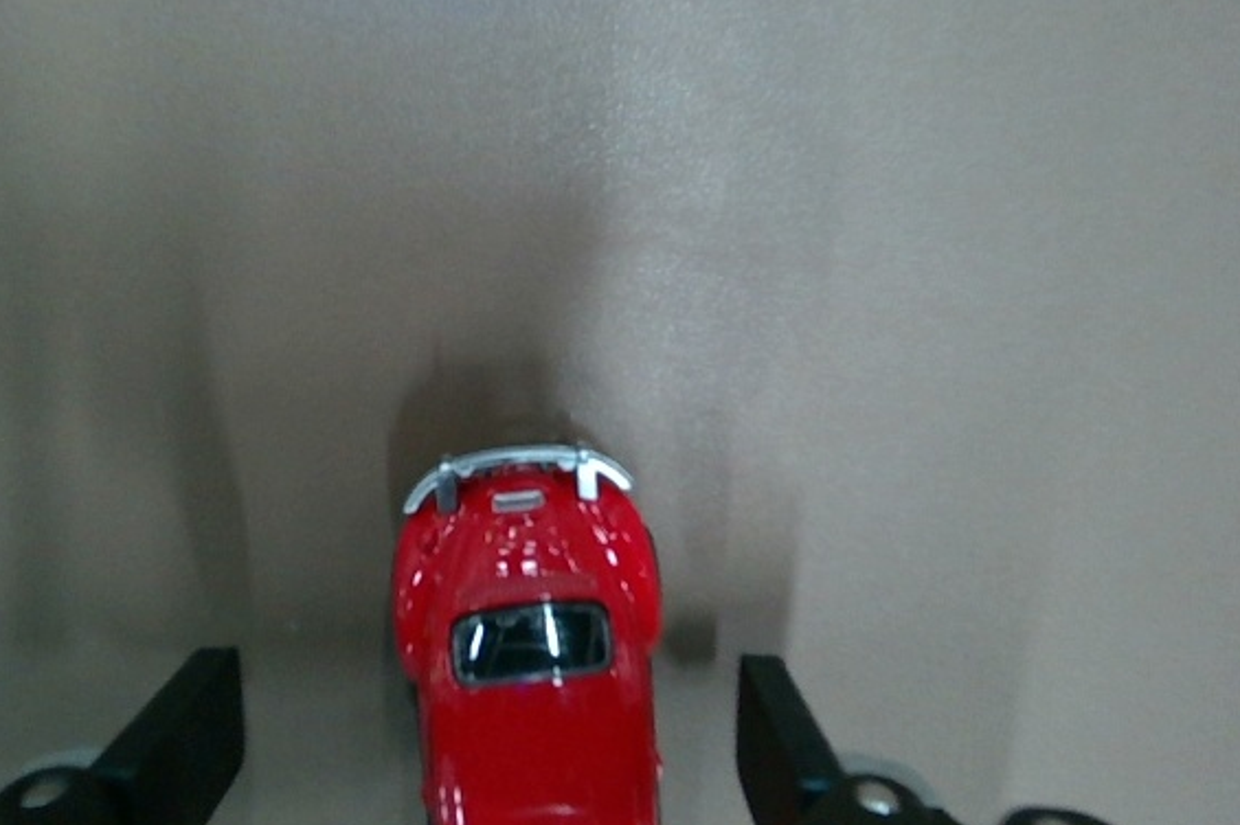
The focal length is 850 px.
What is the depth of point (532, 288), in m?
0.15
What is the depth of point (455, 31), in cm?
14.0
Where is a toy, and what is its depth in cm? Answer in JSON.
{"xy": [527, 582], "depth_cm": 12.6}
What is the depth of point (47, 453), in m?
0.15
